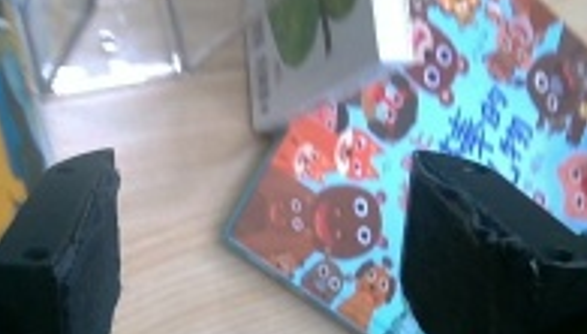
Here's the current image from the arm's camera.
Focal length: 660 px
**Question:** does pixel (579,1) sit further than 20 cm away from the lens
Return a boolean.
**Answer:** True

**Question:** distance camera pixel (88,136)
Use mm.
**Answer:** Pixel (88,136) sits 323 mm from the camera.

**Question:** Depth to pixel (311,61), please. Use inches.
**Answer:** From the viewpoint of this photo, pixel (311,61) is 12.0 in away.

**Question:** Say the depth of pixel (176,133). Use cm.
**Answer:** Looking through the camera, pixel (176,133) is about 34.8 cm away.

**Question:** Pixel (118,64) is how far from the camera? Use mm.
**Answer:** In this image, the depth of pixel (118,64) is roughly 337 mm.

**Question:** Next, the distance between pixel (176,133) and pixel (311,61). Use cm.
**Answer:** Straight-line distance, pixel (176,133) to pixel (311,61): 8.9 cm.

